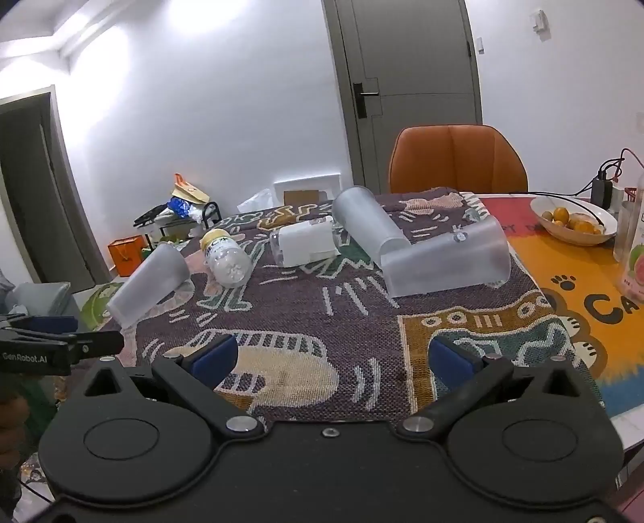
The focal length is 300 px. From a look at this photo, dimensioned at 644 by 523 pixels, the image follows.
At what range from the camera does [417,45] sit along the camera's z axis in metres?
1.368

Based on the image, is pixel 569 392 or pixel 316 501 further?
pixel 569 392

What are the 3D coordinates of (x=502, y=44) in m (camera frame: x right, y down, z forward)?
(0.830, -1.079, 0.974)

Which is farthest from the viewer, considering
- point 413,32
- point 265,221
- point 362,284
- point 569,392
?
point 413,32

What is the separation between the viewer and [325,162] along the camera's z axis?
71.30 inches

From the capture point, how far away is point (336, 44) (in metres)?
1.424

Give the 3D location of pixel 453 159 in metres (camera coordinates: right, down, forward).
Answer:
(0.395, -0.348, 0.873)

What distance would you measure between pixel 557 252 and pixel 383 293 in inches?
12.33

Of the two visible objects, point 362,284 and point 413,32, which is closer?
point 362,284

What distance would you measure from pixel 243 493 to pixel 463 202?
63.6 cm

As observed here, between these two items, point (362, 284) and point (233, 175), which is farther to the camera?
point (233, 175)

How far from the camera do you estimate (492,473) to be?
0.037m

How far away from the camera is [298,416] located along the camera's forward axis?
24.0cm

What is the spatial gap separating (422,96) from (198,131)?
1470mm

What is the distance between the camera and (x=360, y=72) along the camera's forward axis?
59.09 inches

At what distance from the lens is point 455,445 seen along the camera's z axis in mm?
47

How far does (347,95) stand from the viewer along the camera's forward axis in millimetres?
1586

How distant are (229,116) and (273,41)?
570 millimetres

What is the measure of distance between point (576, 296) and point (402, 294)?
0.248m

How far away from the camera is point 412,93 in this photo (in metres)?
1.529

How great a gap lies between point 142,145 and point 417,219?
218.0 centimetres

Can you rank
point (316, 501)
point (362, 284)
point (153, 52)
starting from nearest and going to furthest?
point (316, 501)
point (362, 284)
point (153, 52)

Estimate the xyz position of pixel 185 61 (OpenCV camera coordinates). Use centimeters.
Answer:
(-97.7, -138.1, 150.2)
